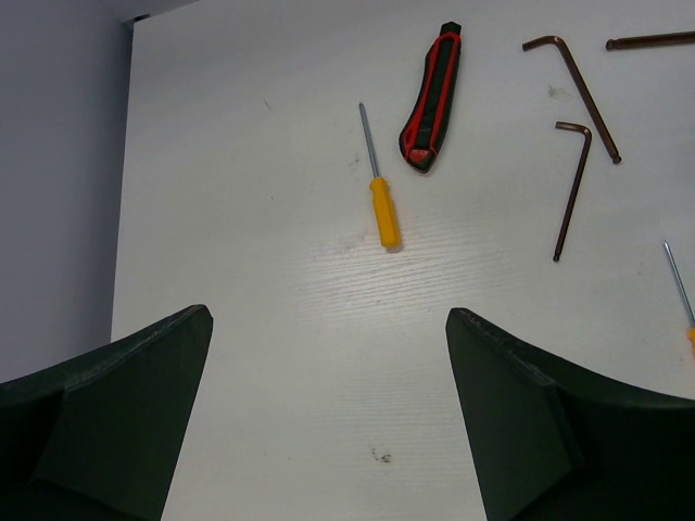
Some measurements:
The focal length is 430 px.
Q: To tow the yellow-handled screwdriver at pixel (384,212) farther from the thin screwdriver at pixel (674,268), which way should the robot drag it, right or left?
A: left
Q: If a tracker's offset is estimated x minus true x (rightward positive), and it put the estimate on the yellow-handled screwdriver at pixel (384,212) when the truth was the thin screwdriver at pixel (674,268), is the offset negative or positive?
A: negative
